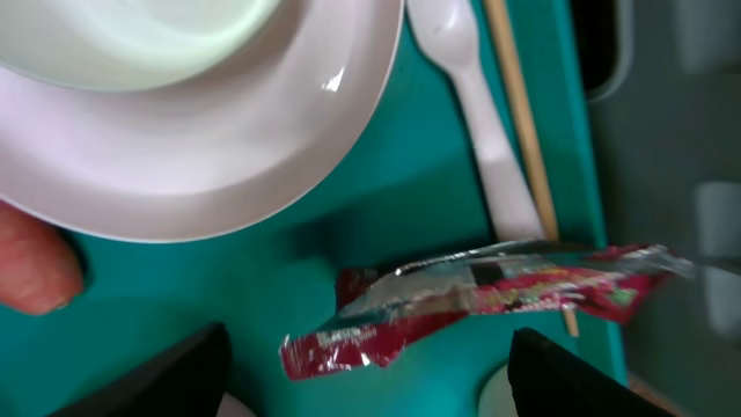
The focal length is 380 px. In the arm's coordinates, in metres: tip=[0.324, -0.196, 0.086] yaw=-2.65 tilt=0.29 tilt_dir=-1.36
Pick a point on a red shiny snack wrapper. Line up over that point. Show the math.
Red shiny snack wrapper: at (400, 302)
Where the gripper would land: (355, 252)
Gap right in the image ≈ 0.013 m
Gap up in the image ≈ -0.005 m
Image right, in the arm's axes = (cos(yaw), sin(yaw)) = (cos(-2.65), sin(-2.65)) = (-0.882, -0.472)
Image up, in the arm's axes = (-sin(yaw), cos(yaw)) = (0.472, -0.882)
Move = gap right · image right + gap up · image up = 0.013 · (-0.882, -0.472) + (-0.005) · (0.472, -0.882) = (-0.014, -0.002) m
Goal = tip + move = (0.324, -0.196) + (-0.014, -0.002) = (0.310, -0.198) m
Length of the move = √((-0.014)² + (-0.002)²) = 0.014 m
Lined up already (within 0.02 m)? 0.014 < 0.02, so yes
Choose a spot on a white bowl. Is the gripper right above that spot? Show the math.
White bowl: at (98, 45)
Where the gripper would land: (355, 252)
Gap right in the image ≈ -0.099 m
Gap up in the image ≈ 0.086 m
Image right, in the arm's axes = (cos(yaw), sin(yaw)) = (cos(-2.65), sin(-2.65)) = (-0.882, -0.472)
Image up, in the arm's axes = (-sin(yaw), cos(yaw)) = (0.472, -0.882)
Move = gap right · image right + gap up · image up = -0.099 · (-0.882, -0.472) + 0.086 · (0.472, -0.882) = (0.128, -0.029) m
Goal = tip + move = (0.324, -0.196) + (0.128, -0.029) = (0.452, -0.225) m
Length of the move = √(0.128² + (-0.029)²) = 0.131 m
Lined up (within 0.02 m)? 0.131 ≥ 0.02, so no
